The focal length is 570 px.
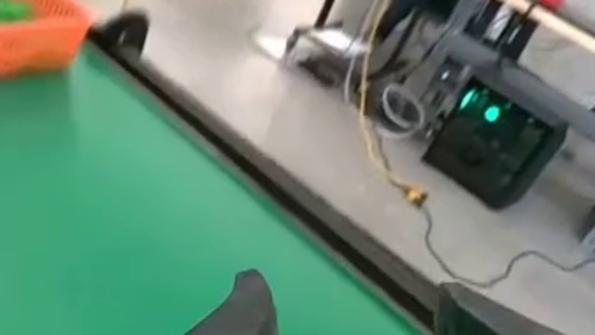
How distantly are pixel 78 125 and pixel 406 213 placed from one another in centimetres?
197.8

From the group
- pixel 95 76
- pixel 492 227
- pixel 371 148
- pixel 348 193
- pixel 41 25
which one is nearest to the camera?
pixel 41 25

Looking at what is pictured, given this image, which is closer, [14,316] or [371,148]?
[14,316]

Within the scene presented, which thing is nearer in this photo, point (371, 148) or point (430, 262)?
point (430, 262)

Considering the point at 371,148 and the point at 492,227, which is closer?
the point at 492,227

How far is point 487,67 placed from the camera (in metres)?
2.75

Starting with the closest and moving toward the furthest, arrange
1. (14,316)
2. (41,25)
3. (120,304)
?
(14,316)
(120,304)
(41,25)

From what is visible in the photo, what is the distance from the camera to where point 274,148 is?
2.42 metres

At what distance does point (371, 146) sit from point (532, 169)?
0.78 m

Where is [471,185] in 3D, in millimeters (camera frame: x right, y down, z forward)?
(877, 91, 2846)

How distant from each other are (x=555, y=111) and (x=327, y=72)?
1278mm

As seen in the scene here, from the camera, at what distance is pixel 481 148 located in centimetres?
278.6

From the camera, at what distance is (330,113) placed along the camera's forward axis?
2919 millimetres

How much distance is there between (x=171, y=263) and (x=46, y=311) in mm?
96

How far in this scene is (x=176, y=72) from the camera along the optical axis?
105.15 inches

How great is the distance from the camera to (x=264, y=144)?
7.900ft

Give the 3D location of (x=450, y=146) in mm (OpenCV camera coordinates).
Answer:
(776, -103, 2877)

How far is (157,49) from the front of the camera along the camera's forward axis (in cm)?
278.3

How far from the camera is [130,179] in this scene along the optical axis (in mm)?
477

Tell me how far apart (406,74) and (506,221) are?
1.15 metres

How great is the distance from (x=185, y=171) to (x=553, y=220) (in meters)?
2.76

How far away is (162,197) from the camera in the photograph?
47.4 centimetres

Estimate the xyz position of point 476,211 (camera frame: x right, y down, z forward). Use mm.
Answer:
(836, 206, 2623)
